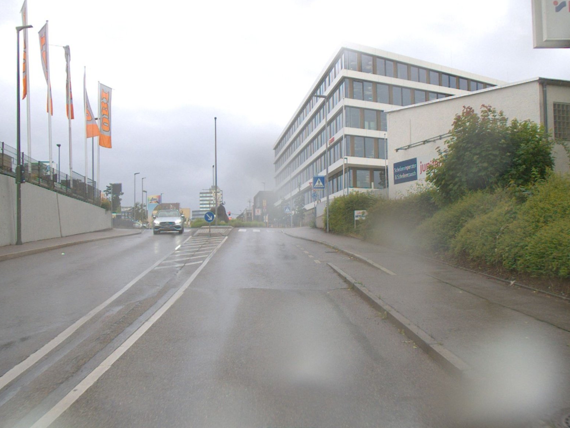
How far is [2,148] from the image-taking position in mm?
22631

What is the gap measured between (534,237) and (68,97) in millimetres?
30474

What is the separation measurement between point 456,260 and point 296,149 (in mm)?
23199

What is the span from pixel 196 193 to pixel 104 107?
13.6 m

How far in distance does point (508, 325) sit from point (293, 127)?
30.1m

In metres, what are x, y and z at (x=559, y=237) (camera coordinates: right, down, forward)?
(4.47, 0.36, 9.79)

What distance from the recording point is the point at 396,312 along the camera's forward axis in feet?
27.6

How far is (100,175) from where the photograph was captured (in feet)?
139

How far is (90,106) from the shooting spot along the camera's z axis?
132 ft

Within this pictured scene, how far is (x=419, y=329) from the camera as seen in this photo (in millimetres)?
7314

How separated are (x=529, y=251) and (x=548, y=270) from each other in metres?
0.77

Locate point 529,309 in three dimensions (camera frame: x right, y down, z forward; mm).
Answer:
(3372, 1251, 8283)

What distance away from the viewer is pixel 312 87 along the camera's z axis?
3621 cm

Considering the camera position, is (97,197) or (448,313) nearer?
(448,313)

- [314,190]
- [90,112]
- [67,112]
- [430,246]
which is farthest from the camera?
[314,190]

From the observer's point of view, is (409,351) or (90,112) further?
(90,112)

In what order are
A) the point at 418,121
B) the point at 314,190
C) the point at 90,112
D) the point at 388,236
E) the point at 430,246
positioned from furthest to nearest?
the point at 314,190
the point at 90,112
the point at 418,121
the point at 388,236
the point at 430,246

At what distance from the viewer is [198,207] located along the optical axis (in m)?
34.3

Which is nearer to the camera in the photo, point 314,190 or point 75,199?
point 75,199

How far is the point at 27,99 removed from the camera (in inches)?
1083

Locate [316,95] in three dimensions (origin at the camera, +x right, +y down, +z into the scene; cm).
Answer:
(192, -696, 3675)

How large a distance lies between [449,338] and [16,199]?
2069cm

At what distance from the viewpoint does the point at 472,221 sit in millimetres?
14564
